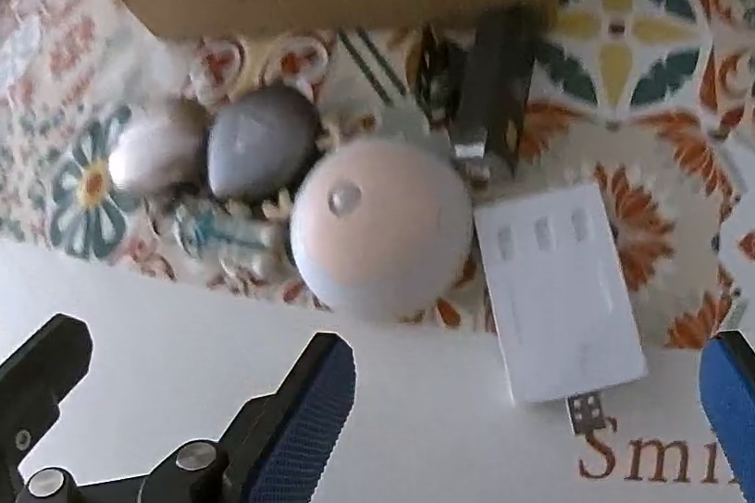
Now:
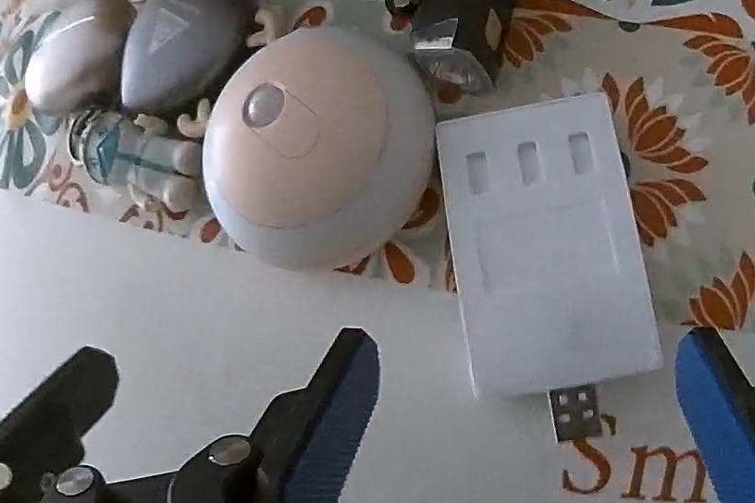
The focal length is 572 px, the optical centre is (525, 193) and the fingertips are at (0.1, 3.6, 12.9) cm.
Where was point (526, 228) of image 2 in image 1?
[543, 282]
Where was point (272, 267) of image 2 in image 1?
[346, 321]
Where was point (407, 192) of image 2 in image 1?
[454, 260]
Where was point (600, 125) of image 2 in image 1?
[594, 204]
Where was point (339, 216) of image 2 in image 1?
[405, 280]
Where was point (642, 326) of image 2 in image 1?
[632, 349]
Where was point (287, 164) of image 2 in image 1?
[365, 242]
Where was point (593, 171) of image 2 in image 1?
[590, 238]
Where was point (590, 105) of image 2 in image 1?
[586, 190]
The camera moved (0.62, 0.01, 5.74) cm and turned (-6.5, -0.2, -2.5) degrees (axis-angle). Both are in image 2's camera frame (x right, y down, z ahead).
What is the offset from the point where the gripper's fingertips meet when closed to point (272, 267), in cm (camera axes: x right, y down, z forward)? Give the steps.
In image 1: (346, 321)
Lens distortion: too large to triangulate
Estimated depth: about 16.4 cm
Right of the camera: about -7.8 cm
Down from the camera: about 2.3 cm
From the fingertips = (right, down, depth) - fingertips = (-7.8, 2.3, 16.4) - (0.1, 3.6, 12.9) = (-7.9, -1.3, 3.5) cm
Is that point where the fingertips would close? no
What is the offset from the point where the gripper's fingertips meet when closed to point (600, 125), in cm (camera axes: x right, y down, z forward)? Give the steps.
In image 1: (594, 204)
Lens distortion: too large to triangulate
Estimated depth: about 15.1 cm
Right of the camera = (x - centre x) * depth / focal length = (600 - 525) * 15.1 / 572 = 2.0 cm
Down from the camera = (y - centre y) * depth / focal length = (125 - 193) * 15.1 / 572 = -1.8 cm
From the fingertips = (right, down, depth) - fingertips = (2.0, -1.8, 15.1) - (0.1, 3.6, 12.9) = (1.9, -5.4, 2.2) cm
Is that point where the fingertips would close? no
